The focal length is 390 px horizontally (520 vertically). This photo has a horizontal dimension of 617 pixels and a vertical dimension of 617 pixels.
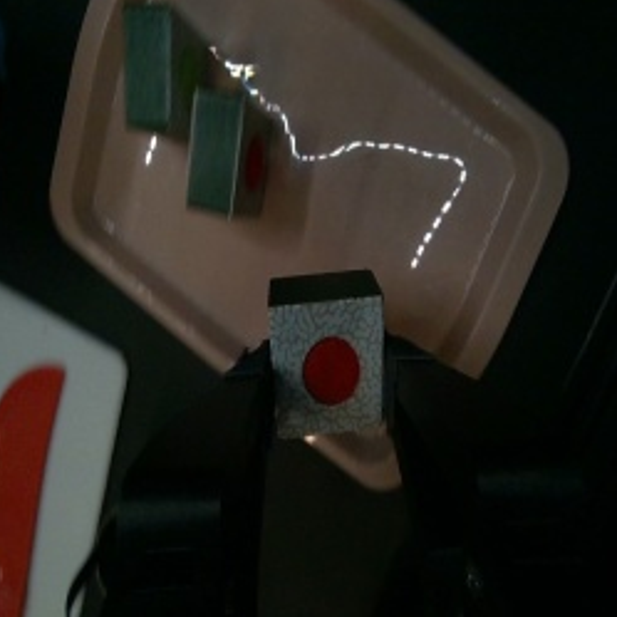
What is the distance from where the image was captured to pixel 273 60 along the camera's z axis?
0.578ft

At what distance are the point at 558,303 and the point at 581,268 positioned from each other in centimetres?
1.4

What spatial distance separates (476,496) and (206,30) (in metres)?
0.182

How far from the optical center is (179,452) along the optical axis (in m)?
0.078

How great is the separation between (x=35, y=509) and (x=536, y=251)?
0.974ft

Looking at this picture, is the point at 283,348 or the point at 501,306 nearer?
the point at 283,348

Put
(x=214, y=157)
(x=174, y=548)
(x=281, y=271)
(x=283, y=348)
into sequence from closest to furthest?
1. (x=174, y=548)
2. (x=283, y=348)
3. (x=214, y=157)
4. (x=281, y=271)

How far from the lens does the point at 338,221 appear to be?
0.597ft

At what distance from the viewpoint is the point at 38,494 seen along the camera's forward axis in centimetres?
23.4

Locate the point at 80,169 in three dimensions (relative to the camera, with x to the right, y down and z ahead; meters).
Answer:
(-0.116, -0.053, 0.195)

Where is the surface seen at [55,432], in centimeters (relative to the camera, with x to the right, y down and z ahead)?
(-14.9, 5.5, 22.5)

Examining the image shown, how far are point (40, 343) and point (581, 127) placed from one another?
280 mm

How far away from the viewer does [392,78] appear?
0.554ft

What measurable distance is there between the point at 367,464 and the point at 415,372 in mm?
95

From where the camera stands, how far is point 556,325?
17.4 centimetres

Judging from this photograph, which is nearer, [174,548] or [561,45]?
[174,548]

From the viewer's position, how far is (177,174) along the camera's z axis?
0.631 ft

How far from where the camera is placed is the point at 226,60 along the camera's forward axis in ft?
0.591

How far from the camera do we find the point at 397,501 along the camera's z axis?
199 mm

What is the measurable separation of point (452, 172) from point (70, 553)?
27.0 centimetres

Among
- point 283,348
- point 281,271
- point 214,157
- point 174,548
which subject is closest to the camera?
point 174,548

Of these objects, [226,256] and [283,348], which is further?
[226,256]

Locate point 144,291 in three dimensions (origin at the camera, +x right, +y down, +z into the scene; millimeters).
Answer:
(-85, -7, 200)
